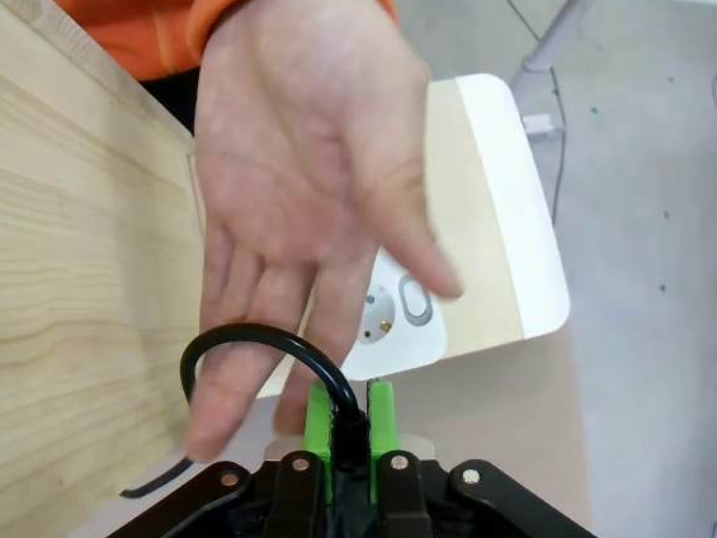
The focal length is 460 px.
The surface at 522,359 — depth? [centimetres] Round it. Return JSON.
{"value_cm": 36}
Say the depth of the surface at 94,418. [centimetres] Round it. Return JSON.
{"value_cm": 14}
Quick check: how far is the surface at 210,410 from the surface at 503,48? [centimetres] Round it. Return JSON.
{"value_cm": 158}
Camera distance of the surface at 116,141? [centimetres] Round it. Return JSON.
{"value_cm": 20}
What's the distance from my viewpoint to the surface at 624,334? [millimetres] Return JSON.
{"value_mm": 1283}
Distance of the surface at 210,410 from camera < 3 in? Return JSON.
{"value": false}
